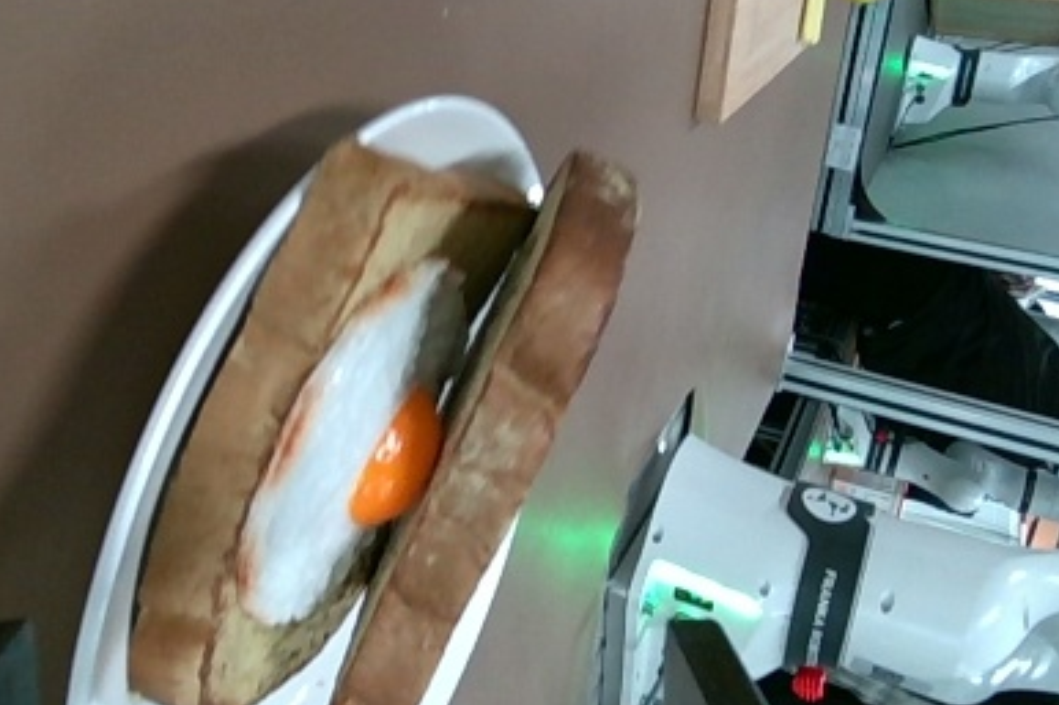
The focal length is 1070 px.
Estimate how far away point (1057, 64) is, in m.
2.343
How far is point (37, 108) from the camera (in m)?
0.189
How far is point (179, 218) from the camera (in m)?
0.231
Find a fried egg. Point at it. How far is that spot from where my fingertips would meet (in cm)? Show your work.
Where the fingertips would meet: at (354, 642), depth ≈ 16.4 cm
Fried egg: at (390, 462), depth ≈ 22.9 cm
Ahead = object depth - fingertip depth = 22.9 - 16.4 = 6.5 cm
Right of the fingertips ≈ 0.4 cm
Down from the fingertips ≈ -1.5 cm
Straight-line distance = √(ahead² + right² + down²) = √(6.5² + 0.4² + (-1.5)²) = 6.7 cm
